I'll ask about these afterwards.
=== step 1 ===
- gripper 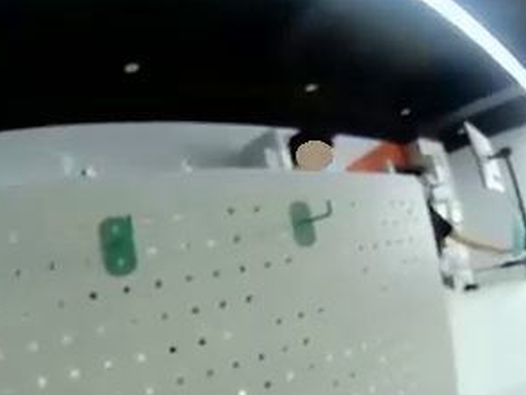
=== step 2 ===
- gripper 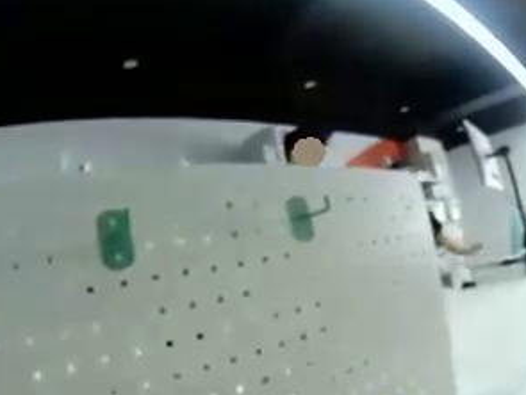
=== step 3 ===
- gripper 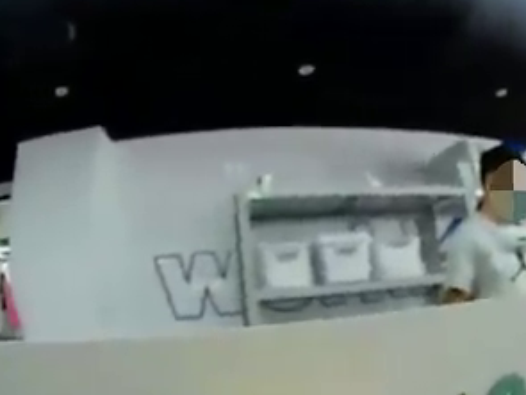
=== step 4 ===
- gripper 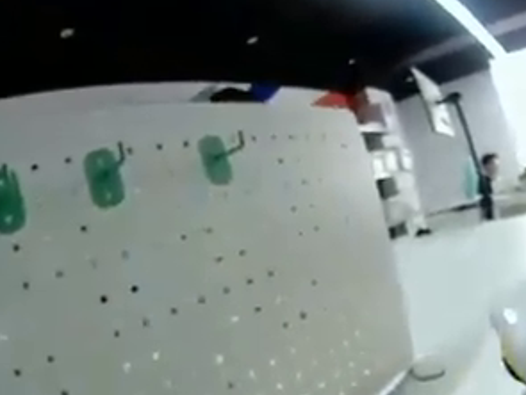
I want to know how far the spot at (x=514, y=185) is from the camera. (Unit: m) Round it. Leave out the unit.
2.9
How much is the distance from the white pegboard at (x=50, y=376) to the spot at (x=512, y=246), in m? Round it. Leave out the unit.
1.2
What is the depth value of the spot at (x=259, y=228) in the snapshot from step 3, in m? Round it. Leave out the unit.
2.5
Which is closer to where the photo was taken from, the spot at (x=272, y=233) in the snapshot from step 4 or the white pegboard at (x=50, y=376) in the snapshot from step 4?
white pegboard at (x=50, y=376) in the snapshot from step 4
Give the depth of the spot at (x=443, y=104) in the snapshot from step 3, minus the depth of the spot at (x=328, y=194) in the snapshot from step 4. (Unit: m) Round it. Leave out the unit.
2.4
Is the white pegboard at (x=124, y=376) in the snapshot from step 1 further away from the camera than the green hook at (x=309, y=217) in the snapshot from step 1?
No.
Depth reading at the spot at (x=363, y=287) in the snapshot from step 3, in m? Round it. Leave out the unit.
2.1
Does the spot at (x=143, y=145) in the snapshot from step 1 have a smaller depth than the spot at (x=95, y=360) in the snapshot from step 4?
No.
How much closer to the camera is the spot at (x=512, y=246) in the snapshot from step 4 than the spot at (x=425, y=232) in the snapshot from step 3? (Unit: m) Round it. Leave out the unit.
1.7
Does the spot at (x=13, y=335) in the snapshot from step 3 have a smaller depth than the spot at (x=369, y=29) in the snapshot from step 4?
Yes.
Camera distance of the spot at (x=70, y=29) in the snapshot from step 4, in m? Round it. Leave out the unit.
2.2
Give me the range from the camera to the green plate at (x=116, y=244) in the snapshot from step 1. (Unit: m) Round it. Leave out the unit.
0.3
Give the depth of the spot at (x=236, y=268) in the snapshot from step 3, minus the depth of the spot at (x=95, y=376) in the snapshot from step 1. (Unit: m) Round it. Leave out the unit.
2.3
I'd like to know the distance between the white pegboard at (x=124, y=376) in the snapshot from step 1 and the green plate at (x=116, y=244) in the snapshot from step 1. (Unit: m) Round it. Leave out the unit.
0.1
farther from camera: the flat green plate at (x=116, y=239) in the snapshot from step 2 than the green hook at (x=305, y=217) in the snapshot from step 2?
No.
